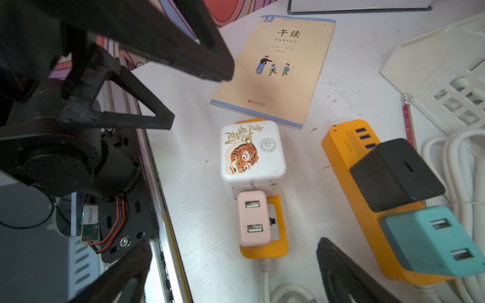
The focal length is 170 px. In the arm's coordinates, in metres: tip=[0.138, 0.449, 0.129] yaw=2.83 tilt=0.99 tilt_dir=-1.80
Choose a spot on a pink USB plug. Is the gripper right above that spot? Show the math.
Pink USB plug: at (254, 219)
Going straight down, the gripper lands at: (246, 251)
Error right in the image: about 0.010 m
Error up in the image: about 0.021 m
Image right, in the arm's axes = (cos(yaw), sin(yaw)) = (cos(2.83), sin(2.83)) = (-0.952, 0.307)
Image up, in the arm's axes = (-sin(yaw), cos(yaw)) = (-0.307, -0.952)
Move = error right * image right + error up * image up = 0.010 * (-0.952, 0.307) + 0.021 * (-0.307, -0.952) = (-0.016, -0.017) m
New position = tip + move = (0.138, 0.449) + (-0.016, -0.017) = (0.122, 0.432) m
Distance to move = sqrt((-0.016)^2 + (-0.017)^2) = 0.023 m
Lined up (within 0.02 m)? 0.023 >= 0.02, so no
